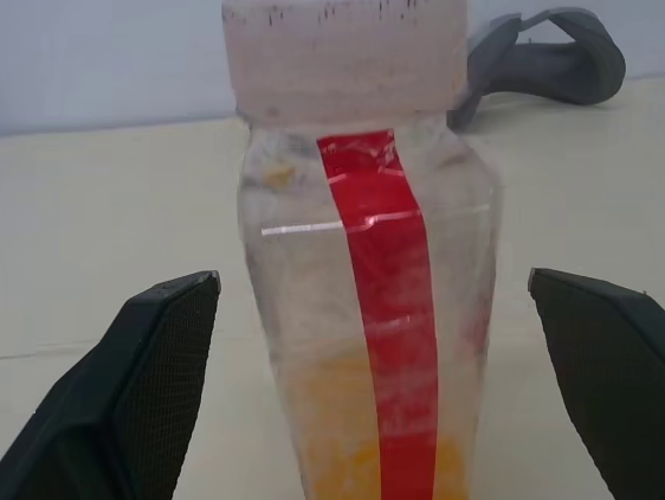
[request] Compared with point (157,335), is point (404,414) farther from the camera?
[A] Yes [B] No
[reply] [A]
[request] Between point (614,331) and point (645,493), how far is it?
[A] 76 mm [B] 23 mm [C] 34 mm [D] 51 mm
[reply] [B]
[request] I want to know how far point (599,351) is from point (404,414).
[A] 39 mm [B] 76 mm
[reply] [A]
